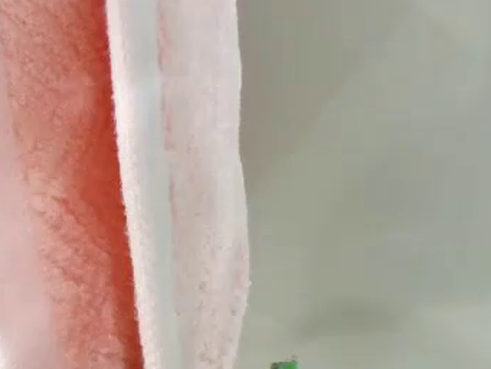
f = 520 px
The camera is 47.5 cm above the work surface.
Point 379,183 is 0.0 cm above the work surface.
